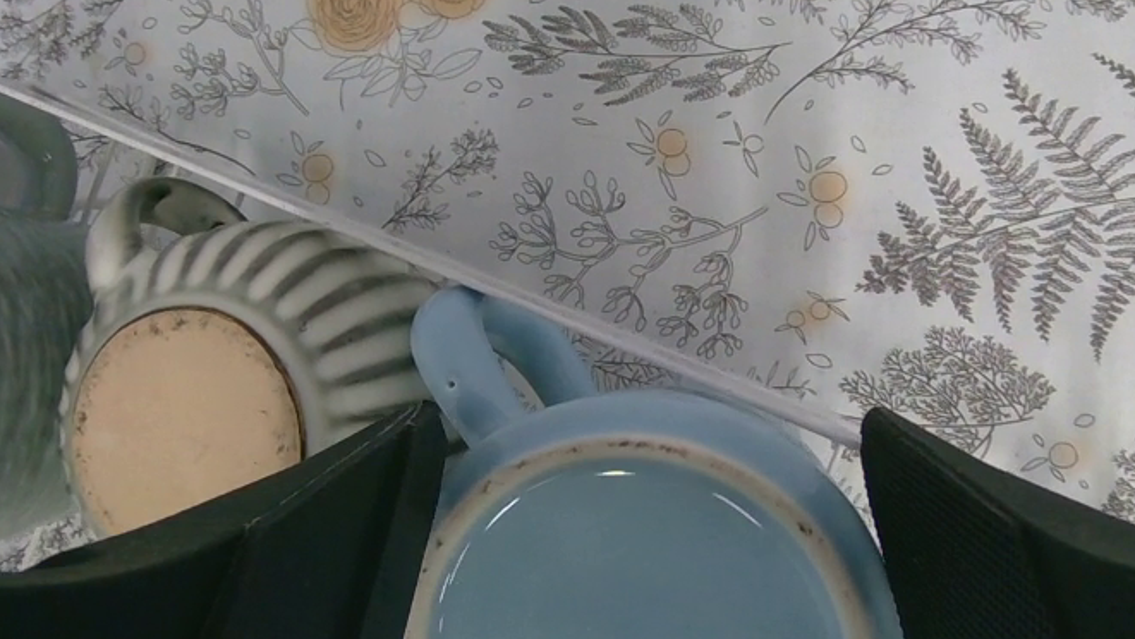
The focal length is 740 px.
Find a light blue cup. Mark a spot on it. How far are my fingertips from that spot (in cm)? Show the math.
Where the fingertips would meet: at (648, 415), depth ≈ 14.9 cm
Light blue cup: at (653, 588), depth ≈ 13.4 cm
Forward = object depth - fingertip depth = 13.4 - 14.9 = -1.5 cm
Right of the fingertips ≈ 0.1 cm
Down from the fingertips ≈ 2.9 cm
Distance = sqrt(forward^2 + right^2 + down^2) = sqrt((-1.5)^2 + 0.1^2 + 2.9^2) = 3.3 cm
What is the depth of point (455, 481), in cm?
14.1
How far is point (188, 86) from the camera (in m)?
0.294
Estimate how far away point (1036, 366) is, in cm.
25.1
